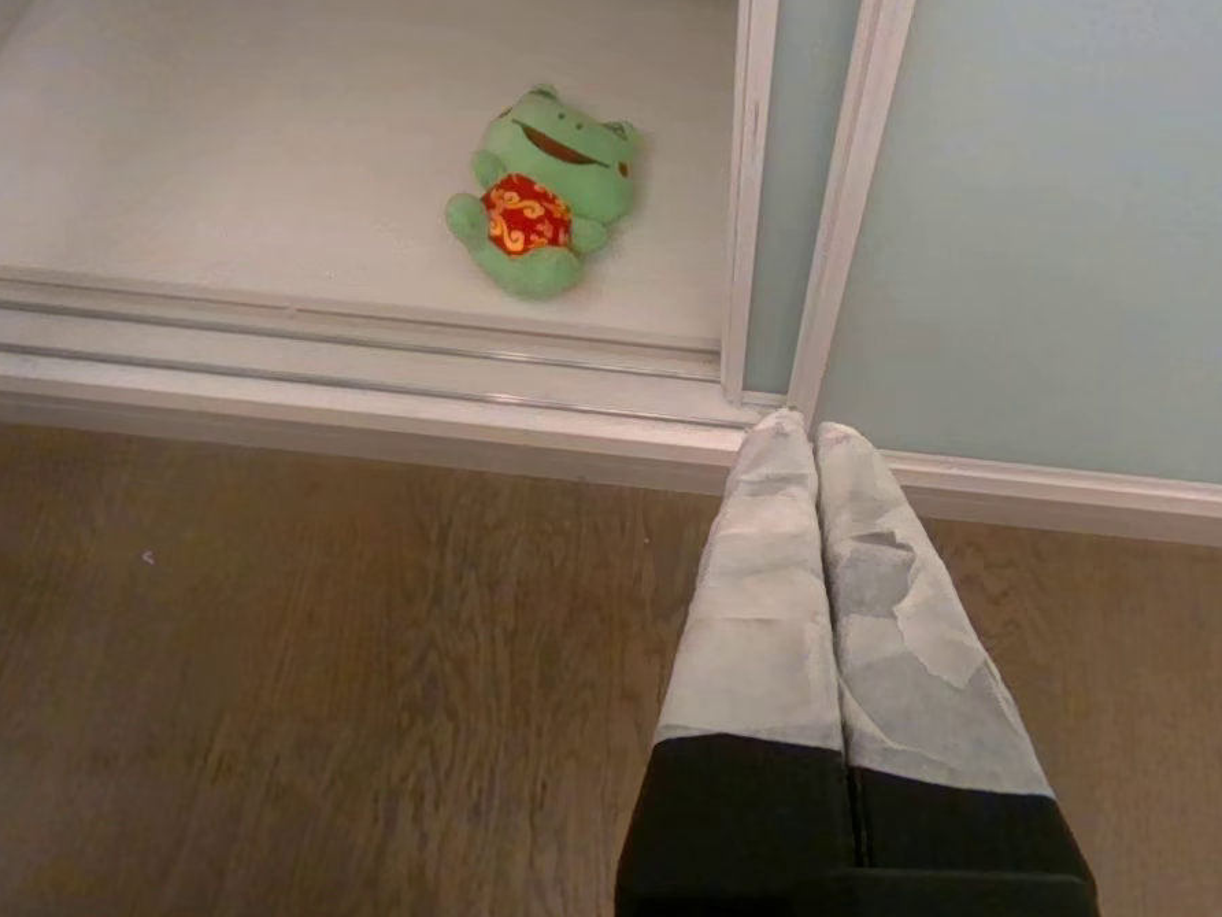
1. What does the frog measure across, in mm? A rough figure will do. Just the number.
126
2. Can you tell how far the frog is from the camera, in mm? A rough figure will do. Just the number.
705
